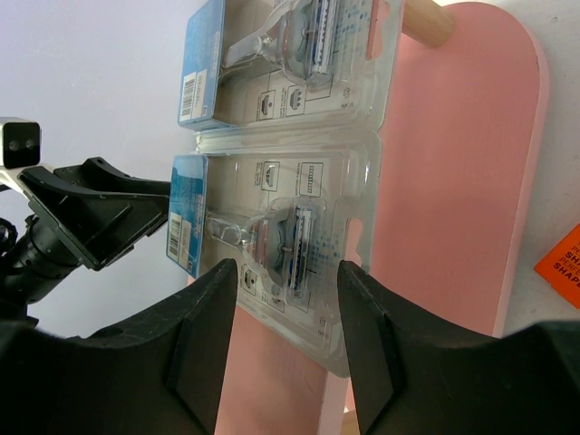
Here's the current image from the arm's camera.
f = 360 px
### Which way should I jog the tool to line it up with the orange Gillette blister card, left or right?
Right

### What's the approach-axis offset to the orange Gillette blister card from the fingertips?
0.039 metres

